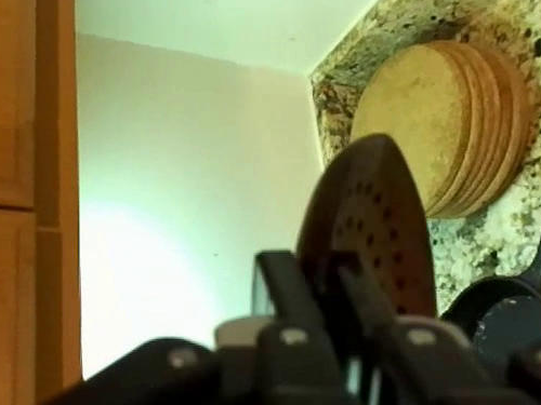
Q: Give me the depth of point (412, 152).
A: 80.0 centimetres
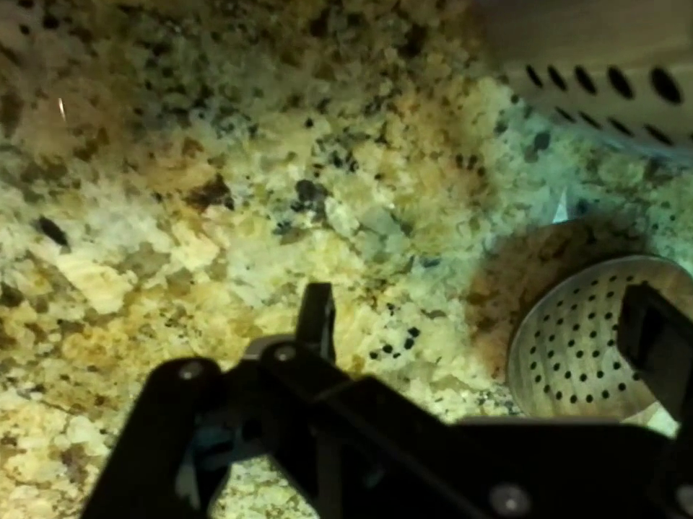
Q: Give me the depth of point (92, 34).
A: 16.6 centimetres
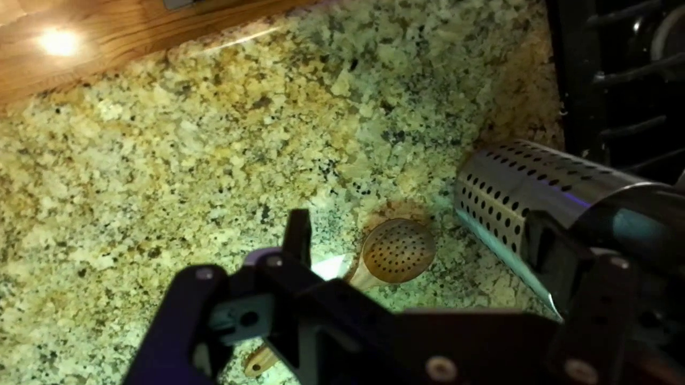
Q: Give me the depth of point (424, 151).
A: 42.1 centimetres
